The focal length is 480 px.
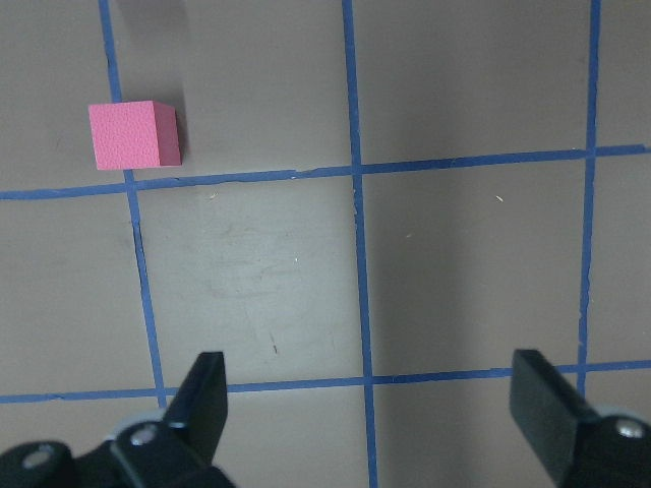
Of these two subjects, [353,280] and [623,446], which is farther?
[353,280]

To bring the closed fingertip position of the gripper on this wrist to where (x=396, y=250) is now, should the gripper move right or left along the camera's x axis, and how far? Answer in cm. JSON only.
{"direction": "right", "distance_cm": 5.5}

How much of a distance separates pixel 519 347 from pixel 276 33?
42.2 cm

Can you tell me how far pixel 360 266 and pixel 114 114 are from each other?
283mm

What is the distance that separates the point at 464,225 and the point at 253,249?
0.227m

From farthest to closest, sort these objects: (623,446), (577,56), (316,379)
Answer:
(316,379) > (577,56) > (623,446)

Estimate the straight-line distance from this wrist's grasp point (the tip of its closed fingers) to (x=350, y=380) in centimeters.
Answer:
40.2

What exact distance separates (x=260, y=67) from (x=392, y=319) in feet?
0.983

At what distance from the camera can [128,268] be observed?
20.57 inches

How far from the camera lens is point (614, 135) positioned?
0.483 m

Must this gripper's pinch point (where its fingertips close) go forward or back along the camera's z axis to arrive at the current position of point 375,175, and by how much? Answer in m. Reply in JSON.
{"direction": "forward", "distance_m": 0.337}

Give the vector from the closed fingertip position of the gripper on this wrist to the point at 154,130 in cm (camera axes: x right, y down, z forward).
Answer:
(-17.6, -14.1, 27.6)

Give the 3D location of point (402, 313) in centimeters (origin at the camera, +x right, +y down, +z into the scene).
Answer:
(7.5, 7.9, 52.6)

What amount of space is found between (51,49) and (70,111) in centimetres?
6.3

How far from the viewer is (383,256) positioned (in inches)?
20.21

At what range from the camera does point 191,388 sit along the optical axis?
120 millimetres

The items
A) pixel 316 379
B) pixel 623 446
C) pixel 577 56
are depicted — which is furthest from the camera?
pixel 316 379

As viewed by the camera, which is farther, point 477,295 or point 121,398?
point 121,398

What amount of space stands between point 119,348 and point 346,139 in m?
0.346

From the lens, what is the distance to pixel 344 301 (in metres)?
0.525

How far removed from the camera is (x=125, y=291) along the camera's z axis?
0.527 meters

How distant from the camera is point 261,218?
0.508m

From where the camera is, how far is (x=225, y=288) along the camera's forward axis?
20.65 inches

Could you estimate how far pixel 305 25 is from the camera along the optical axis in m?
0.469

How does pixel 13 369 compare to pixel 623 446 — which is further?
pixel 13 369

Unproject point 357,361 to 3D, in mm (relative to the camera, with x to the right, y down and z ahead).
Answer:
(27, 135, 538)

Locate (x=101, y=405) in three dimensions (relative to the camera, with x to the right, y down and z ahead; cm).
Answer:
(-27.2, 19.1, 55.5)
